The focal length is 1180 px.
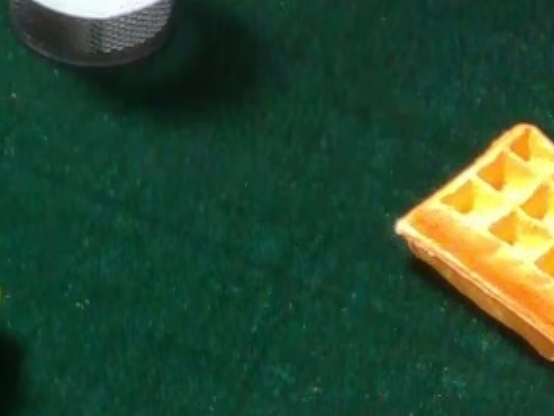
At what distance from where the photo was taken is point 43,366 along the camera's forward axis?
440mm

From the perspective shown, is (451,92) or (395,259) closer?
(395,259)

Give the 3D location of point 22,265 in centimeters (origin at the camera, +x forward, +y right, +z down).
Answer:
(46.8, -10.2, 2.3)

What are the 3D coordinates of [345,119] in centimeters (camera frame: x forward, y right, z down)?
(55.2, 3.2, -4.1)

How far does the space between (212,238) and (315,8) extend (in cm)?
16.5

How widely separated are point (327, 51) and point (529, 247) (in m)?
0.16

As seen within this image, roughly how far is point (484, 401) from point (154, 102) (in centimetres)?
19.9

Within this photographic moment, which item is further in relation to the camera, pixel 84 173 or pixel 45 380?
pixel 84 173

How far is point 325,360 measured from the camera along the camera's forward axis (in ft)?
1.51

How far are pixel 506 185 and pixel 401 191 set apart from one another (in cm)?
4.9

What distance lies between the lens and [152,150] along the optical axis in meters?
0.52

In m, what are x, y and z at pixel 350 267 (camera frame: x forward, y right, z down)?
(0.494, 0.031, 0.025)

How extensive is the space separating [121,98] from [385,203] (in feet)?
0.42

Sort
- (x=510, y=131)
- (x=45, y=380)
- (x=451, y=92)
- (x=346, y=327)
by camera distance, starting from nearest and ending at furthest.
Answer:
1. (x=45, y=380)
2. (x=346, y=327)
3. (x=510, y=131)
4. (x=451, y=92)

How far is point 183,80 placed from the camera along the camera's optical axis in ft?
1.82

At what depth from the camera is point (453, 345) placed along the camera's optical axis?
0.48m

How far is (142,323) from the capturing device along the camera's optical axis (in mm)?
459

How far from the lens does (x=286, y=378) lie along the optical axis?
0.45 m

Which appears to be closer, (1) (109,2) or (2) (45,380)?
(2) (45,380)

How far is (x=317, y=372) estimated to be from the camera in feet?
1.50

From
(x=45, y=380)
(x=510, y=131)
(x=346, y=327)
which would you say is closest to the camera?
(x=45, y=380)

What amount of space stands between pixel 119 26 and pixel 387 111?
132 millimetres

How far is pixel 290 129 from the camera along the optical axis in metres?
0.54
